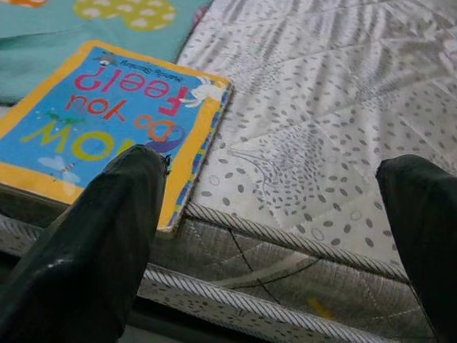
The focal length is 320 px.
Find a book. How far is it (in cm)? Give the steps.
Position in the image: (105, 125)
Endpoints: (17, 103), (205, 158)
Size in the image = √((205 − 17)² + (158 − 103)²) = 196 px
Actual size ≈ 17.0 cm
Depth = focal length × actual size / size in the image = 320 × 17.0 / 196 = 27.8 cm
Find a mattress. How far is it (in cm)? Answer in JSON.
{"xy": [351, 121], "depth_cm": 35.2}
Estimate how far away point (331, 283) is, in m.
0.253
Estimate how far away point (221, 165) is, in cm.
29.1
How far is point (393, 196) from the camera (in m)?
0.093
